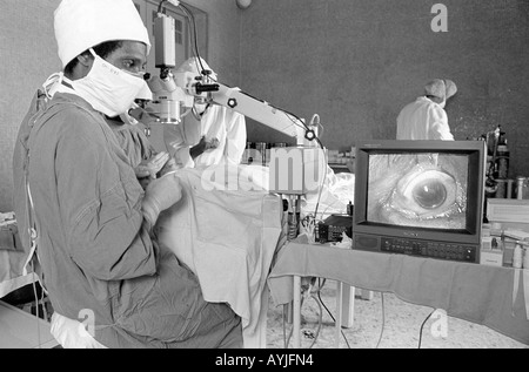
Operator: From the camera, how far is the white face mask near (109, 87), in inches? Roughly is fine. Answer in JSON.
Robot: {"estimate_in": 69}
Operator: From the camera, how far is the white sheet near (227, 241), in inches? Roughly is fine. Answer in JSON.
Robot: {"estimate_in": 74}
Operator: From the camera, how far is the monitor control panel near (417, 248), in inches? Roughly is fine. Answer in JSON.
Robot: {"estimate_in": 68}
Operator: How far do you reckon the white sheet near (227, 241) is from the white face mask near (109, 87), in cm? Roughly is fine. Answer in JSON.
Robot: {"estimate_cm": 57}
